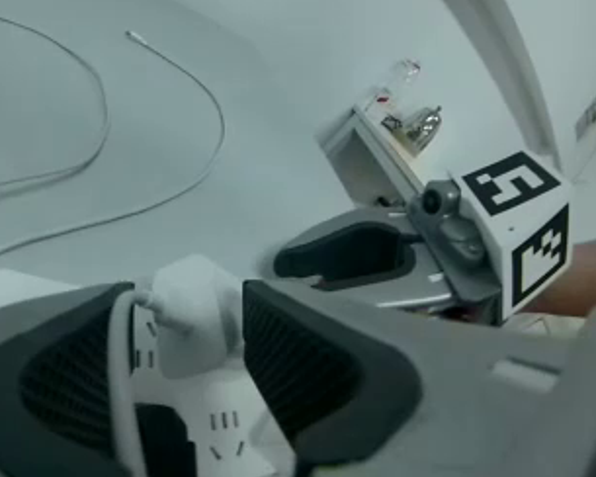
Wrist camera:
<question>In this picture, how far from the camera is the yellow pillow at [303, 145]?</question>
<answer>This image doesn't seem to have a yellow pillow in it.</answer>
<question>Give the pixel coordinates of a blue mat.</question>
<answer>No blue mat in view, so I can't say.</answer>
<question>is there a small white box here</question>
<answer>Yes</answer>
